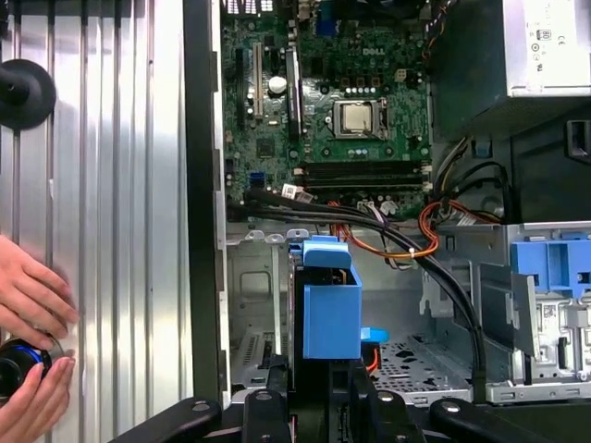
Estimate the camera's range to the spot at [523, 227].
0.29 meters
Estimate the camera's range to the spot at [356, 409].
0.11 meters
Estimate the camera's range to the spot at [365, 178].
0.43 meters
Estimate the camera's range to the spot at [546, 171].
0.39 meters
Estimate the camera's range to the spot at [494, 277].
0.31 meters
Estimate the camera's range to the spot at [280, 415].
0.10 meters
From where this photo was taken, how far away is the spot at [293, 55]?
0.37 meters
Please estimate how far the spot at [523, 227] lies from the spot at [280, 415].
0.27 meters
